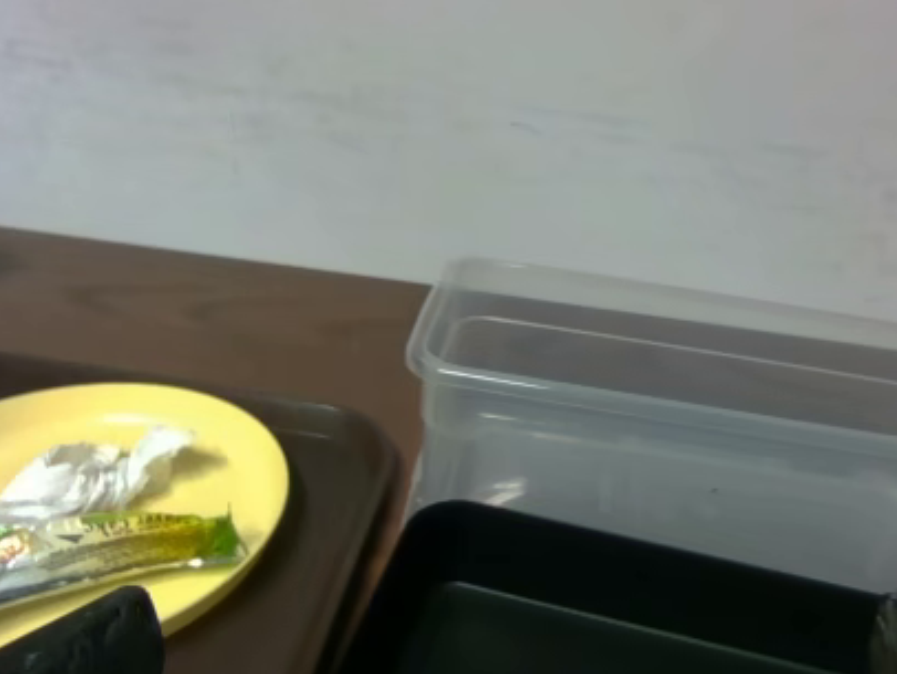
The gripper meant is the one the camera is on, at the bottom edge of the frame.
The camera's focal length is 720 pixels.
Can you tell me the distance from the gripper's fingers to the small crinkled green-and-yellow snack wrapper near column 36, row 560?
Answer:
The distance from the fingertips to the small crinkled green-and-yellow snack wrapper near column 36, row 560 is 261 mm.
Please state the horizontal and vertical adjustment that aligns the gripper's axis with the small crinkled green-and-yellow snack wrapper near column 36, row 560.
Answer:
To center the small crinkled green-and-yellow snack wrapper near column 36, row 560 on the tool axis, the gripper moves 184 mm left and 104 mm down.
